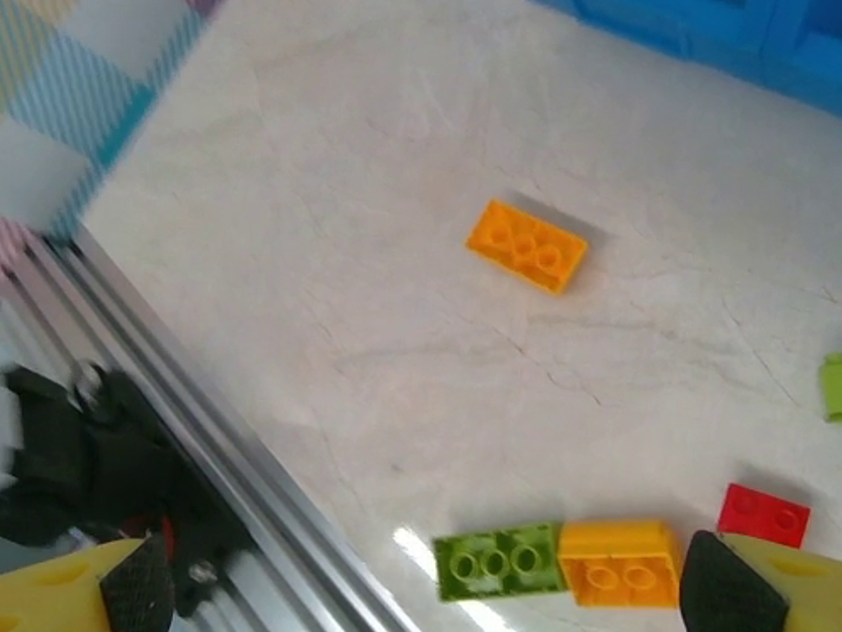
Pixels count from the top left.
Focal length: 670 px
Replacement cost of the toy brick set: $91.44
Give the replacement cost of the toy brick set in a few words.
$91.44

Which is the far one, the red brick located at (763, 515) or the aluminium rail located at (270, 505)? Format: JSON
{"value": "aluminium rail"}

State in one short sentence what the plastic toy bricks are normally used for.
They are used for building things in play.

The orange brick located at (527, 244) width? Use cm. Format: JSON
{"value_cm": 3.2}

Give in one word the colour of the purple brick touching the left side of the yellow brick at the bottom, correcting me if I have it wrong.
Green

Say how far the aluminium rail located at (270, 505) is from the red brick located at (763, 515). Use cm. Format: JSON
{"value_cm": 28.0}

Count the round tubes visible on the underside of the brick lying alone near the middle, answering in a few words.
Three round tubes

